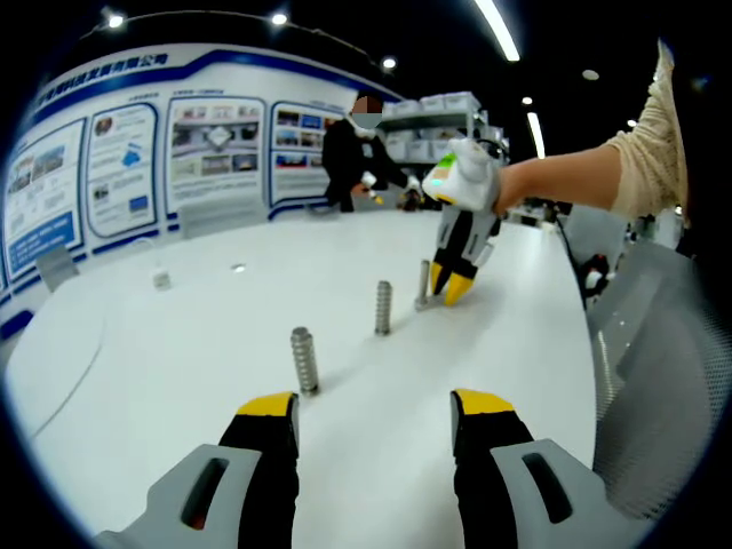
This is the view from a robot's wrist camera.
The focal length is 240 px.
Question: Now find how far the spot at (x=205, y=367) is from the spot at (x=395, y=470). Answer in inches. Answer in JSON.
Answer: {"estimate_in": 7.3}

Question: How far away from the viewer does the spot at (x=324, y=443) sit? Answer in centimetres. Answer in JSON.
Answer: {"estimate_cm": 12.9}

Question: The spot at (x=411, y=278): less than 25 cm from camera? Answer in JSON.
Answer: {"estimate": false}

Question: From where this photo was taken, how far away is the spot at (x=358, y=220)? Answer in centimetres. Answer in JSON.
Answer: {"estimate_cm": 107.1}

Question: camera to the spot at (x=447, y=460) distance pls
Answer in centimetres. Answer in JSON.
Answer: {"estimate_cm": 11.4}

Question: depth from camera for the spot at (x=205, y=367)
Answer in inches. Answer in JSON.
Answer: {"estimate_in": 7.0}

